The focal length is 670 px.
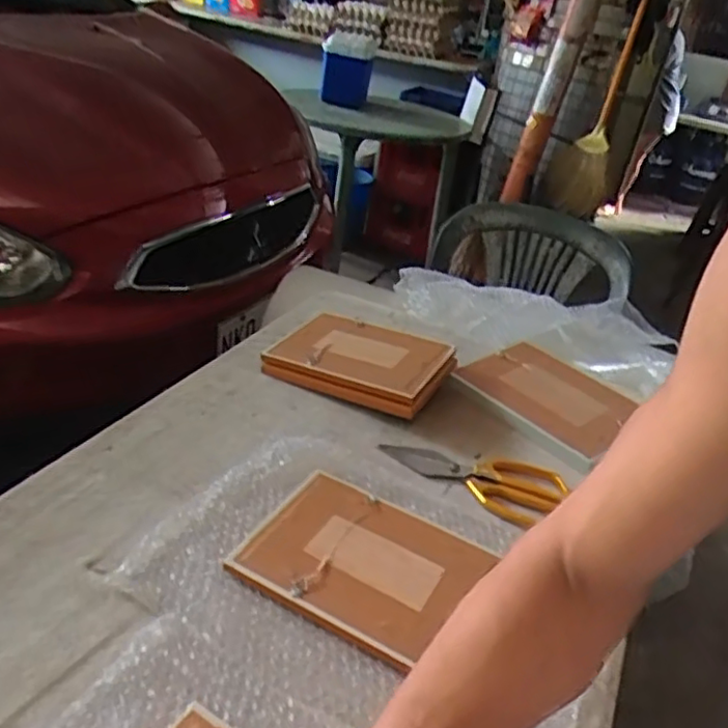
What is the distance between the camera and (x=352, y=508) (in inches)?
28.07

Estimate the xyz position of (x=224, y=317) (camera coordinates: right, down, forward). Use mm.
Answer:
(-317, -105, 1519)

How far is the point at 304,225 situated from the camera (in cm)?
185.6

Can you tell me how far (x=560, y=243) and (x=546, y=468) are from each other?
3.057 ft

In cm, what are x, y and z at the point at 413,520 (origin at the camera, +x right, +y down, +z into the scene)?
(5.3, 16.7, 71.7)

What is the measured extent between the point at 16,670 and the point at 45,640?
0.03 metres

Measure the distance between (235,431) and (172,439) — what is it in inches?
3.02

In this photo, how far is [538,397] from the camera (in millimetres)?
970

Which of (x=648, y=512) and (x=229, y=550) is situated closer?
(x=648, y=512)

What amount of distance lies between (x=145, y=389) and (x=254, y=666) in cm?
95.8

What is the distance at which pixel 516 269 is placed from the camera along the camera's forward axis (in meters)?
1.67

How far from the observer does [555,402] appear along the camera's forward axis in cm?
95.4

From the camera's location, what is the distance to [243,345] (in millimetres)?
1000

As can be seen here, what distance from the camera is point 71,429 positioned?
4.365 feet

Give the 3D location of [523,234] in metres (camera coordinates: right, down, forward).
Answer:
(0.391, -0.317, 1.644)

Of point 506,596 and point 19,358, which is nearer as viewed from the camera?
point 506,596

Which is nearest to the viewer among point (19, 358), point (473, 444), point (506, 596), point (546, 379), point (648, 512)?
point (648, 512)

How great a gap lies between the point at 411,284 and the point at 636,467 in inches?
43.44

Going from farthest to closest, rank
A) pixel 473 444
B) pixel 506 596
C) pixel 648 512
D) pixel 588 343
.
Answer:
pixel 588 343 > pixel 473 444 > pixel 506 596 > pixel 648 512

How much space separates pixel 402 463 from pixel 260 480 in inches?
7.00

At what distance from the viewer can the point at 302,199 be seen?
1.88 m

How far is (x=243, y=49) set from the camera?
8.673 ft

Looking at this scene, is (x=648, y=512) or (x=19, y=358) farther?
(x=19, y=358)
